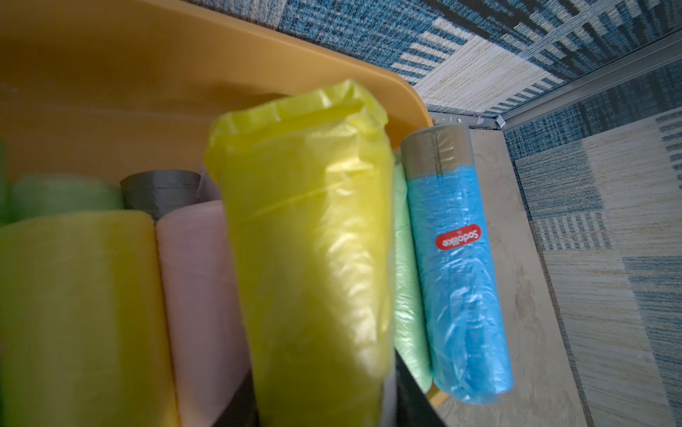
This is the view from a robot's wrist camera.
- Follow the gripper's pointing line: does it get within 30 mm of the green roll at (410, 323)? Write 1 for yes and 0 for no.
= 0
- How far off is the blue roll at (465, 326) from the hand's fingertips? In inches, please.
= 3.4
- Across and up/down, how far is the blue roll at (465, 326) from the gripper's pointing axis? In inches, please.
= 3.0 to the right and 1.1 down
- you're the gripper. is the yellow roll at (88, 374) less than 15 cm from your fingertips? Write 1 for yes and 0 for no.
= 1
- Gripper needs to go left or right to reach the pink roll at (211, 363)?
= left
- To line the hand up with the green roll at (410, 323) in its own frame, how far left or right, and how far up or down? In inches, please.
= 1.9 to the right and 1.4 down
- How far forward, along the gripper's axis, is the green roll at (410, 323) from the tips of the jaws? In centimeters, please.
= 3.7
